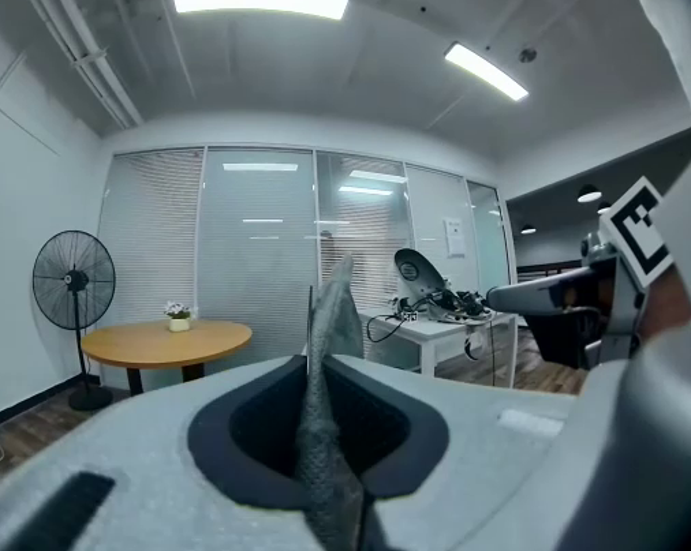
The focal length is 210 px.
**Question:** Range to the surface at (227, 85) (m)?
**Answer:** 1.48 m

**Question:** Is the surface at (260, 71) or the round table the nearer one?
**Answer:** The round table

